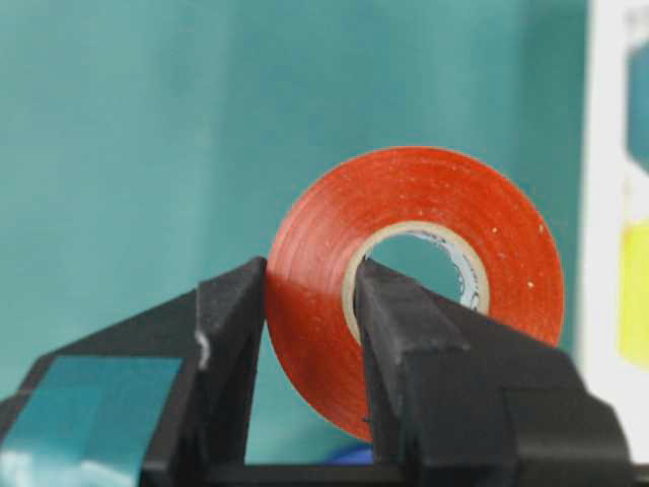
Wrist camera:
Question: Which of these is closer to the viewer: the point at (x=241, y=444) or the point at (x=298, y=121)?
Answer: The point at (x=241, y=444) sits closer.

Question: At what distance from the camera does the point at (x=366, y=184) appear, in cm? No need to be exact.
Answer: The point at (x=366, y=184) sits about 16 centimeters away.

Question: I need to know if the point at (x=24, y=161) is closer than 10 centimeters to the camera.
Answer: No

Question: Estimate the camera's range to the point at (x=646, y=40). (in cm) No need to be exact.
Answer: Roughly 28 centimeters.

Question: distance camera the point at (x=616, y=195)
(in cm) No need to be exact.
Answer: Somewhere near 23 centimeters.

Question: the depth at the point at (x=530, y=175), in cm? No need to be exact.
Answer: 27 centimeters from the camera.

